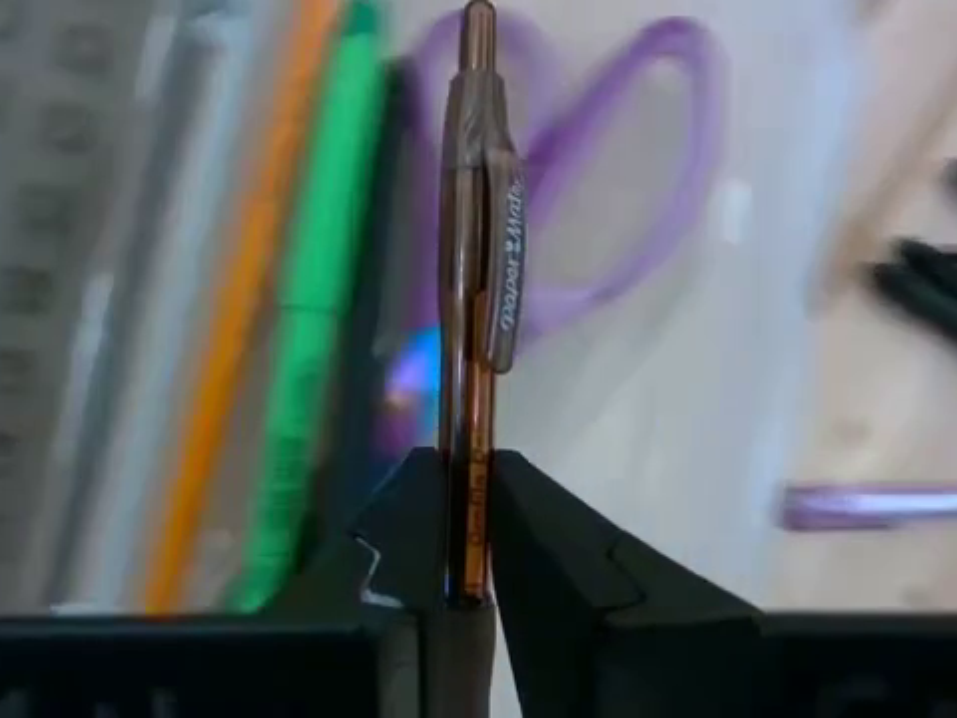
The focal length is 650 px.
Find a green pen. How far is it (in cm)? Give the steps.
Location: (335, 176)
Edge pixels: (280, 300), (344, 312)
Span in the image = √((344 - 280)² + (312 - 300)²) = 65 px
Actual span ≈ 1.4 cm
Distance = focal length · actual span / span in the image = 650 · 1.4 / 65 = 14.0 cm
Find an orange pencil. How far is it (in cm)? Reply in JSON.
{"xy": [262, 210], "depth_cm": 14.3}
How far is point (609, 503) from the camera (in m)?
0.176
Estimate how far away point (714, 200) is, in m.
0.186
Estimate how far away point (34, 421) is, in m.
0.133
